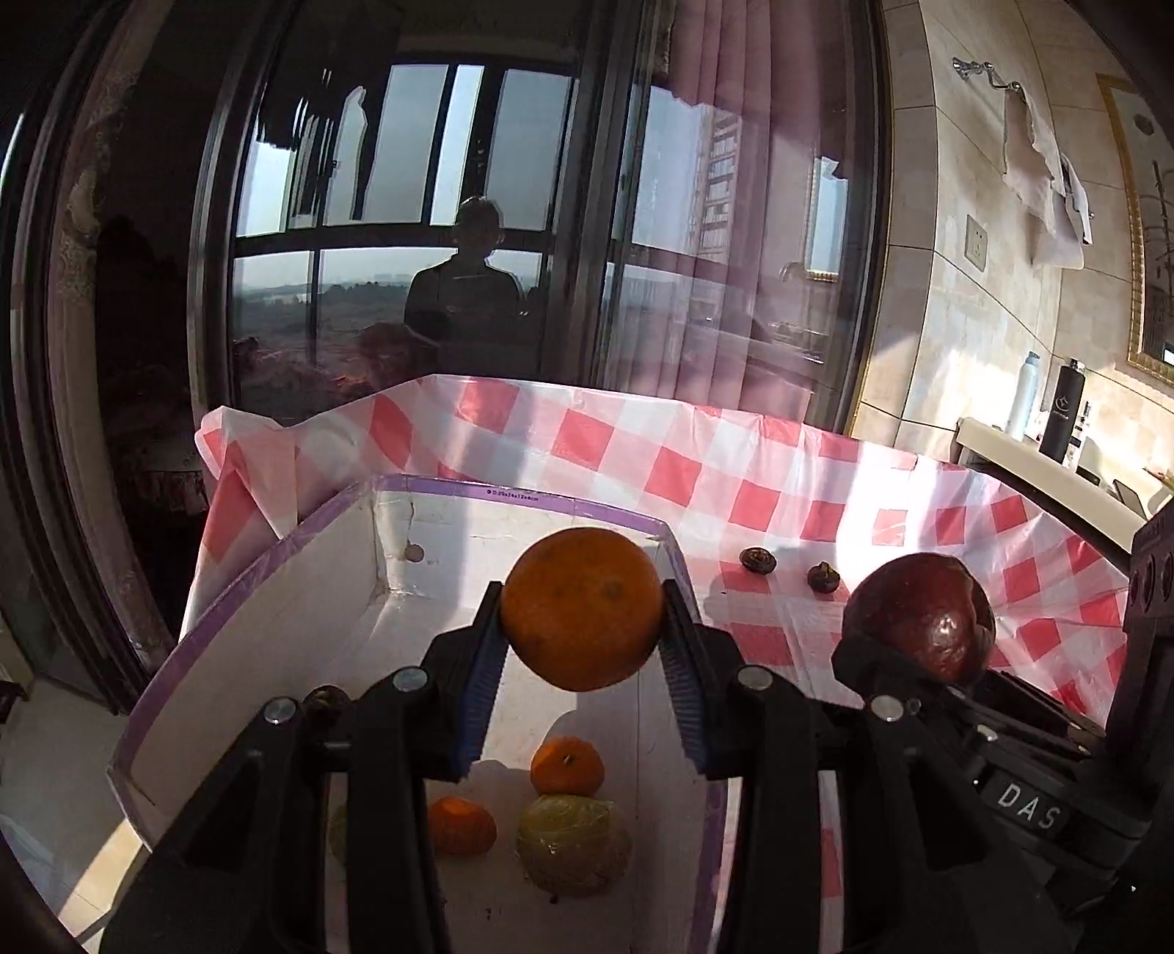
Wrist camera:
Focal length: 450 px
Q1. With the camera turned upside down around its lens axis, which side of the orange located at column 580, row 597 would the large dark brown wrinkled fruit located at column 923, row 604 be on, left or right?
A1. left

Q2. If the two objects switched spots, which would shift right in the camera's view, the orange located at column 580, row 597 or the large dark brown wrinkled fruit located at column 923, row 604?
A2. the orange

